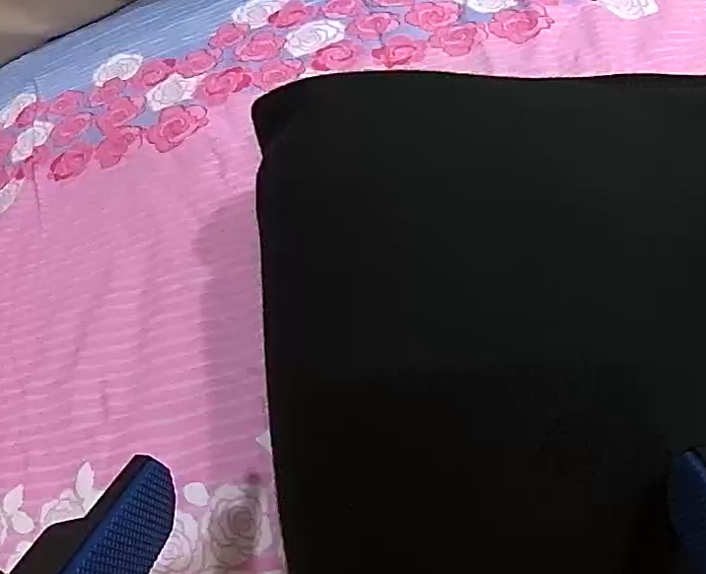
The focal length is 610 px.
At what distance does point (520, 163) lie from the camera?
159 millimetres

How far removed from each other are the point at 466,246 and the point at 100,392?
0.501ft

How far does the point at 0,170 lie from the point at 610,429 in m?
0.381

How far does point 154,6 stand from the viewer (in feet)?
1.379

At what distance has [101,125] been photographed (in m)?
0.339

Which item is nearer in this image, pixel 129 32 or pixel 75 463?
pixel 75 463

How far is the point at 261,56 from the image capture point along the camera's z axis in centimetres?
34.2

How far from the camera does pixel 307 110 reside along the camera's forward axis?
0.625 ft

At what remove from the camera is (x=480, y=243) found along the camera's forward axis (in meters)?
0.147

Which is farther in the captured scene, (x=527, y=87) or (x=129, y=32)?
(x=129, y=32)

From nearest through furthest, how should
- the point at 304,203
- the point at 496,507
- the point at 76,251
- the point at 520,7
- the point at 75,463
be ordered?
1. the point at 496,507
2. the point at 304,203
3. the point at 75,463
4. the point at 76,251
5. the point at 520,7

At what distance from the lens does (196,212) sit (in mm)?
267

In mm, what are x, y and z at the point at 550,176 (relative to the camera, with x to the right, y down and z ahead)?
(53, -30, 155)

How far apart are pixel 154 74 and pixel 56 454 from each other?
0.254 metres

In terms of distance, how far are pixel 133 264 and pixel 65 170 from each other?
11.2cm

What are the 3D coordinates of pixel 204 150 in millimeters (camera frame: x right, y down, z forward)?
(-76, -68, 295)

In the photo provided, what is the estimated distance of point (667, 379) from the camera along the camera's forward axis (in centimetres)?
12.0
